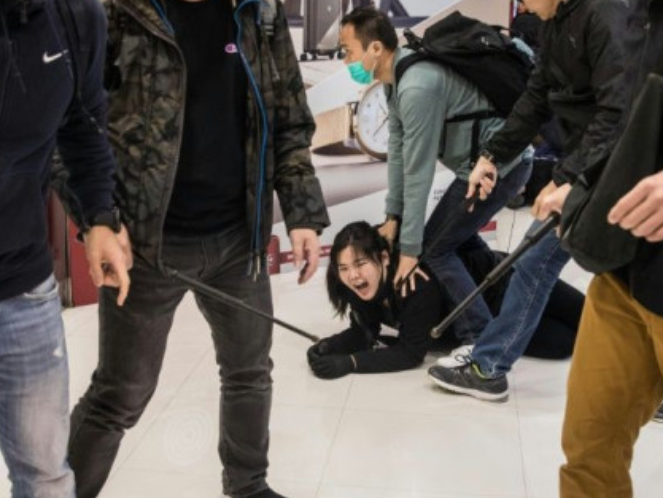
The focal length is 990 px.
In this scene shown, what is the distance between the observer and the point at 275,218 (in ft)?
16.5

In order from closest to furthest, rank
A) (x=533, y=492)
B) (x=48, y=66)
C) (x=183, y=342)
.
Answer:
1. (x=48, y=66)
2. (x=533, y=492)
3. (x=183, y=342)

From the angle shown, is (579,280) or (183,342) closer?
(183,342)

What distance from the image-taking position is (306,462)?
2.98 meters

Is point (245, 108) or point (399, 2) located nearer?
point (245, 108)

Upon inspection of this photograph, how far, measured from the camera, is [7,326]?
170cm

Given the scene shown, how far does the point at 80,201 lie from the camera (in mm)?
1960

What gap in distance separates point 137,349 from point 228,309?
0.24m

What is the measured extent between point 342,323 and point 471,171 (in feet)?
3.44

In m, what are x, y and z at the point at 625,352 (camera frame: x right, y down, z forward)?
(0.52, 0.18, 1.76)

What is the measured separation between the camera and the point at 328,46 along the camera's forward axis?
16.7 feet

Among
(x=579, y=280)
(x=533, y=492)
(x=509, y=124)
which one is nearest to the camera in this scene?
(x=533, y=492)

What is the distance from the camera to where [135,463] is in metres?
2.93

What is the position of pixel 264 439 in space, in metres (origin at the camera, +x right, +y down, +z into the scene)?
(-0.17, 0.49, 2.57)

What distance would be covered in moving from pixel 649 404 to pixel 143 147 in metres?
1.15

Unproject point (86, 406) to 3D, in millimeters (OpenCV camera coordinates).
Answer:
(-567, 364, 2305)

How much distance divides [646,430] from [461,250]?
3.71 feet

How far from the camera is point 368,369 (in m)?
3.73

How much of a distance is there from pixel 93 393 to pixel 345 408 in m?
1.28

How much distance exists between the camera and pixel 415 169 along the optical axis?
3562 mm

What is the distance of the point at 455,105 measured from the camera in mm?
3695

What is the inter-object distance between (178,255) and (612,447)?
1023 mm

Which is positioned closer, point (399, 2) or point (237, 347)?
point (237, 347)
